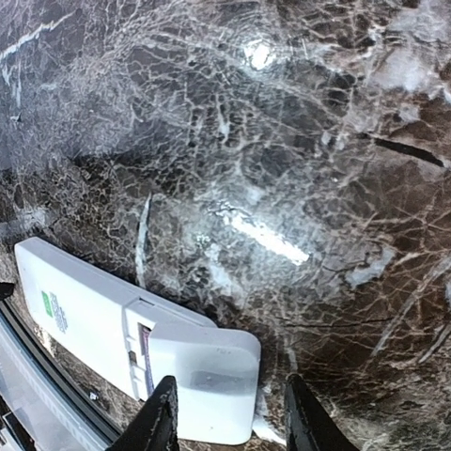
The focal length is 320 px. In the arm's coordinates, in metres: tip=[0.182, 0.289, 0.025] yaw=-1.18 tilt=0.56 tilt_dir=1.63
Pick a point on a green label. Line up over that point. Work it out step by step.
Green label: at (45, 296)
Where the gripper would land: (234, 385)
Gap right in the image ≈ -0.112 m
Gap up in the image ≈ 0.001 m
Image right, in the arm's axes = (cos(yaw), sin(yaw)) = (cos(-1.18), sin(-1.18)) = (0.381, -0.925)
Image up, in the arm's axes = (-sin(yaw), cos(yaw)) = (0.925, 0.381)
Move = gap right × image right + gap up × image up = -0.112 × (0.381, -0.925) + 0.001 × (0.925, 0.381) = (-0.042, 0.104) m
Target = tip + move = (0.182, 0.289) + (-0.042, 0.104) = (0.140, 0.393) m
Length of the move = √((-0.042)² + 0.104²) = 0.112 m
Lined up before the move (within 0.02 m)? 0.112 ≥ 0.02, so no
